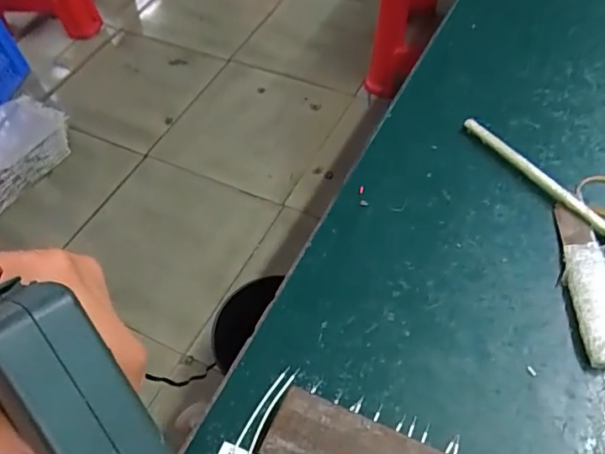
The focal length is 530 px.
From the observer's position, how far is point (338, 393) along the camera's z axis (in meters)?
0.26

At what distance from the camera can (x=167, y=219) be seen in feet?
3.90

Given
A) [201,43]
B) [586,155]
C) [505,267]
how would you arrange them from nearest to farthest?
[505,267] < [586,155] < [201,43]

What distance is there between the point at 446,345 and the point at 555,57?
0.23 m

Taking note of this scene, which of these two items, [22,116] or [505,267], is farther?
[22,116]

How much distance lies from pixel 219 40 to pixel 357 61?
0.38 m

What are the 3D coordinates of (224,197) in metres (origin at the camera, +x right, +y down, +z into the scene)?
(-0.178, -0.068, 1.229)

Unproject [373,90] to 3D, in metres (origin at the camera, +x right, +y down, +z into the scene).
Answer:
(0.176, -0.336, 1.307)

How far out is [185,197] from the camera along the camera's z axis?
121.6 cm

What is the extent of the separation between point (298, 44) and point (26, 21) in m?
0.80

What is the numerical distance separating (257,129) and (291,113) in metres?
0.09

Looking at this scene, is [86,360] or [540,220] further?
[540,220]

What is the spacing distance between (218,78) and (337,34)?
33.5 centimetres

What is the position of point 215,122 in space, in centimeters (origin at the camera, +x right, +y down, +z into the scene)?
(-22.0, -26.6, 136.1)

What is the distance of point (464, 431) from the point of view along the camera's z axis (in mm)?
243

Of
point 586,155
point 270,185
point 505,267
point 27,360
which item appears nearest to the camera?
point 27,360

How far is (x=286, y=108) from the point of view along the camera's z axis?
1.35 m

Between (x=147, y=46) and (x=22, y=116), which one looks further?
(x=147, y=46)

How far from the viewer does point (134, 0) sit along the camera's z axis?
5.813 ft

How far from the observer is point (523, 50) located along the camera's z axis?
0.39 metres

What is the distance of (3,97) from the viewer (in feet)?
4.78

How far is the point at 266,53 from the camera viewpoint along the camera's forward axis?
4.734ft

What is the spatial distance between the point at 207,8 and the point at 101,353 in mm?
1564
